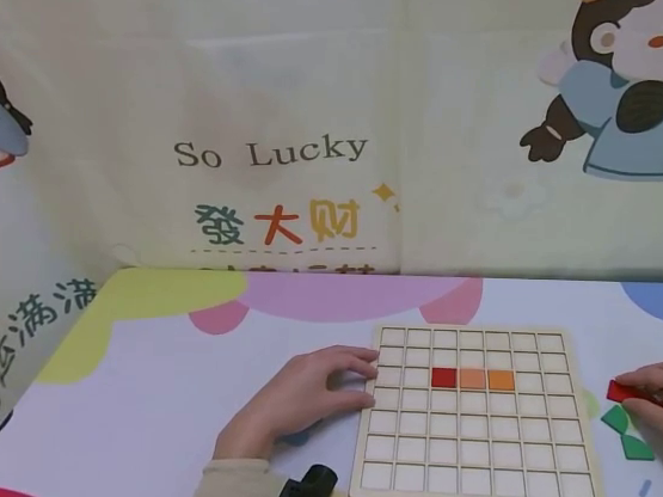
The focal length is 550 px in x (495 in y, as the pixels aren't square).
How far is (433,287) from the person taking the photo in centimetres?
68.9

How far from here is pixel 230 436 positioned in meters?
0.48

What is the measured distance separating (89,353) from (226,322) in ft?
0.48

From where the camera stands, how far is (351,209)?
0.68 meters

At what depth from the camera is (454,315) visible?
63.8 centimetres

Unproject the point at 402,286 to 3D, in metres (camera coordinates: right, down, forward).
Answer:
(0.091, 0.055, 0.696)

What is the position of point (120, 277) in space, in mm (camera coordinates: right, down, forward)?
(-271, 43, 763)

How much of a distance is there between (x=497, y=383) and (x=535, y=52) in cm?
37.6

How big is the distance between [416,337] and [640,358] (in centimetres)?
24.3

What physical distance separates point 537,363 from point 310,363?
24.6cm

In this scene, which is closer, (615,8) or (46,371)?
(615,8)

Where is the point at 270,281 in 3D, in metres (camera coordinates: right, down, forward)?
(-0.076, 0.048, 0.728)

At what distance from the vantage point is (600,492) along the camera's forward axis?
1.485 feet

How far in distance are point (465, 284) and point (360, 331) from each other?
0.15 metres

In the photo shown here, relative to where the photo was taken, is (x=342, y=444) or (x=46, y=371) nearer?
(x=342, y=444)

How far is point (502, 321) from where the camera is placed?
62.1 cm

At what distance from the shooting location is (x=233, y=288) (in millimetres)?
724

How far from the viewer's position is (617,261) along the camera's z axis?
26.48 inches

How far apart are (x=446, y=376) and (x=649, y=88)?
0.39m

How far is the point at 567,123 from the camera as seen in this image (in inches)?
22.41
